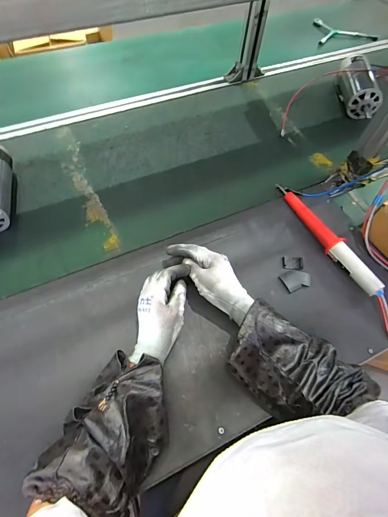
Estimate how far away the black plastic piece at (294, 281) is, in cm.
54.1
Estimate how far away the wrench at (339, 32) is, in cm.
100.4
